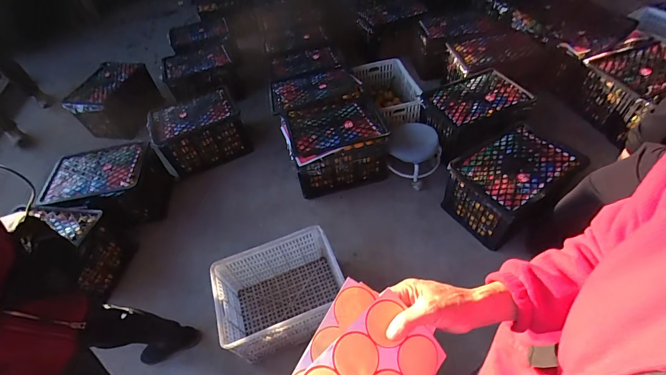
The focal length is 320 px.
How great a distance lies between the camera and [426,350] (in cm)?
38.0

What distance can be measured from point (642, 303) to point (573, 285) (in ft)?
0.46

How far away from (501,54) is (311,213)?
1.76 m

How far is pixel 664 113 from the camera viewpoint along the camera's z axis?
1.15m

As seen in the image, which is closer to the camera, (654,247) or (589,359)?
(654,247)

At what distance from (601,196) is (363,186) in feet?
3.59

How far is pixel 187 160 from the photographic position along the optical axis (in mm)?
2193

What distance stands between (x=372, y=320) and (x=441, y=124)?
1.69 meters

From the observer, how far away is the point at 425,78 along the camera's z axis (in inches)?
99.73

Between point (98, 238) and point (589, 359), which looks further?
point (98, 238)

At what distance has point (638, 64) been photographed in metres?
2.06

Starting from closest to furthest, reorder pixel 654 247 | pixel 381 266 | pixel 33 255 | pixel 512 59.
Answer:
pixel 654 247
pixel 33 255
pixel 381 266
pixel 512 59

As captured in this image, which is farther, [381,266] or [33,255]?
[381,266]

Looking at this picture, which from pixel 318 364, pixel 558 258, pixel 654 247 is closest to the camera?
pixel 654 247

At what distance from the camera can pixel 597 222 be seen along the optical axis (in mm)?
401

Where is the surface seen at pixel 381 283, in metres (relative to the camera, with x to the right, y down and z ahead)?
(0.246, 0.486, 1.636)

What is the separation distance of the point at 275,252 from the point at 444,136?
3.811 ft

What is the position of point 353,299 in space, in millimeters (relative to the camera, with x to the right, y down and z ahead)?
(24, 135, 390)

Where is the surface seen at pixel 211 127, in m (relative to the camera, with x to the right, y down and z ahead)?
(-0.796, -0.388, 2.111)

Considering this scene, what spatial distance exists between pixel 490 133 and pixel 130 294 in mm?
2051

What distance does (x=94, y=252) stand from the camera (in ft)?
5.47

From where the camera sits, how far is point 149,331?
3.963 feet

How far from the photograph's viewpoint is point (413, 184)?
1.85m
